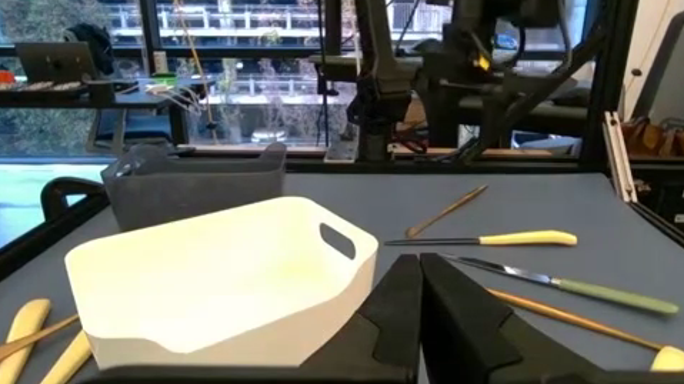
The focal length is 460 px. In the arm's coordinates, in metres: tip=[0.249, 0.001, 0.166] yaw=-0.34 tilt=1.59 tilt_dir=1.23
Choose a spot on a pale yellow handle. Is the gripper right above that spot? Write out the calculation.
Pale yellow handle: pixel (33, 313)
Where the gripper would land: below the picture
Gap right in the picture ≈ -0.281 m
Gap up in the picture ≈ 0.223 m
Picture right, in the arm's axes = (cos(yaw), sin(yaw)) = (cos(-0.34), sin(-0.34)) = (0.943, -0.333)
Picture up, in the arm's axes = (-sin(yaw), cos(yaw)) = (0.333, 0.943)
Move = gap right · picture right + gap up · picture up = -0.281 · (0.943, -0.333) + 0.223 · (0.333, 0.943) = (-0.191, 0.304) m
Target = tip + move = (0.249, 0.001) + (-0.191, 0.304) = (0.058, 0.305) m
Length of the move = √((-0.191)² + 0.304²) = 0.359 m
Lined up (within 0.02 m)? 0.359 ≥ 0.02, so no
